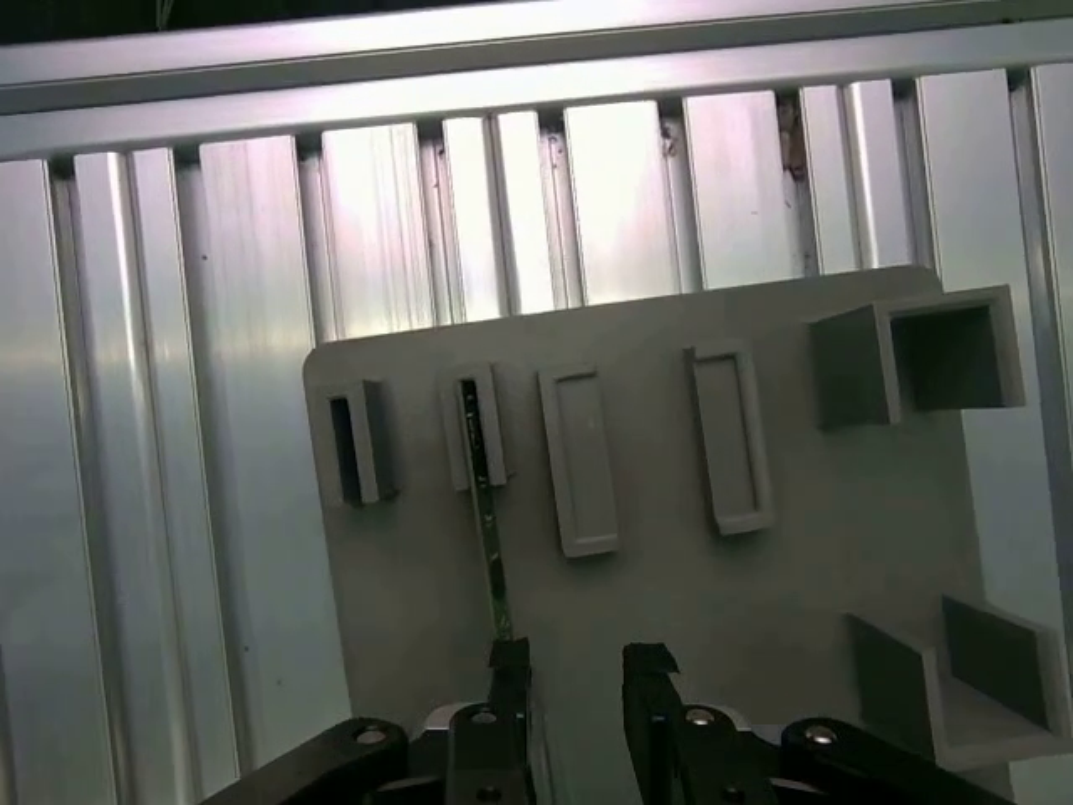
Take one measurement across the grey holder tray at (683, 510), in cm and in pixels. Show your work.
Real size ≈ 20.6 cm
Edges: (336, 595), (971, 512)
Apparent size = √((971 − 336)² + (595 − 512)²) = 640 px
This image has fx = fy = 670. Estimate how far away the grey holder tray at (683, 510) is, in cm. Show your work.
Distance = focal length × real size ÷ apparent size = 670 × 20.6 ÷ 640 = 21.6 cm
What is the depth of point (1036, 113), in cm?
22.3
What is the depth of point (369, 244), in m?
0.217
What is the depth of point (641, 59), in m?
0.219
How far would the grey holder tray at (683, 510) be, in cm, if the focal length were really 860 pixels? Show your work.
Distance = focal length × real size ÷ apparent size = 860 × 20.6 ÷ 640 = 27.7 cm
